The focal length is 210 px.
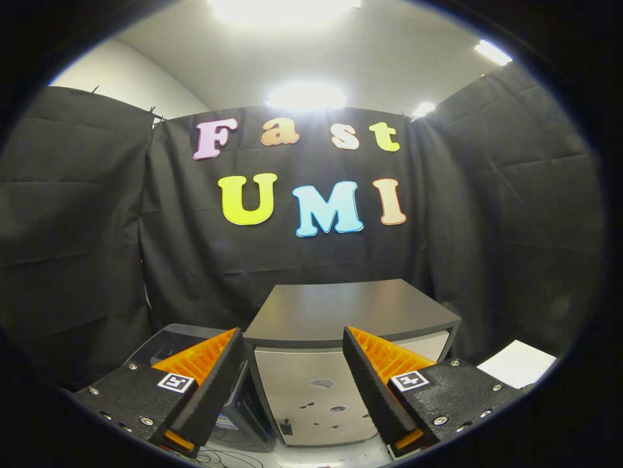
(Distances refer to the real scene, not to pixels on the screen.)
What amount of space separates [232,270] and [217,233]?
23.2 centimetres

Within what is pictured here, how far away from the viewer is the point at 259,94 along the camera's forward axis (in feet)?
7.376

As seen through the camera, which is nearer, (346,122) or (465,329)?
(465,329)

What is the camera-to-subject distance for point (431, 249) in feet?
3.473

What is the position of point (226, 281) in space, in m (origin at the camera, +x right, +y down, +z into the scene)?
(-0.430, 0.273, 0.999)

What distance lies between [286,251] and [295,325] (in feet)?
2.524

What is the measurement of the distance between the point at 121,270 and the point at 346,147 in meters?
1.467

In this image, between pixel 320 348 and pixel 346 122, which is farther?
pixel 346 122

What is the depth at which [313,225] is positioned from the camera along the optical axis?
1.106 meters

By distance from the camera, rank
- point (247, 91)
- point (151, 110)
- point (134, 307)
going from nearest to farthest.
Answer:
point (134, 307)
point (151, 110)
point (247, 91)

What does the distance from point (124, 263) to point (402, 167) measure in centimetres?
166.4

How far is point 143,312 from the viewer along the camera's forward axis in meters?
0.765

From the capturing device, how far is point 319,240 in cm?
109.7

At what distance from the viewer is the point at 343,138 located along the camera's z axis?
1206 mm

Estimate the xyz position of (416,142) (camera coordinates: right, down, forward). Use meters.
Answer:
(0.706, -0.701, 1.176)

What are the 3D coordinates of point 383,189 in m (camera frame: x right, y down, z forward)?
(0.410, -0.292, 1.145)

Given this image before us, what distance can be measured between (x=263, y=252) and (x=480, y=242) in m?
1.101

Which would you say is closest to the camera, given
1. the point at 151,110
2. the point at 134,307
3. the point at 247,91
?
the point at 134,307

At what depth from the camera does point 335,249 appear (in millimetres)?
1094

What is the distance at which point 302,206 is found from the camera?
1.113 metres

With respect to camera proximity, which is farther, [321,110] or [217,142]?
[321,110]

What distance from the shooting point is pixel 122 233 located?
76.3 cm

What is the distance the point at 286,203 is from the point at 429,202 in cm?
82.3
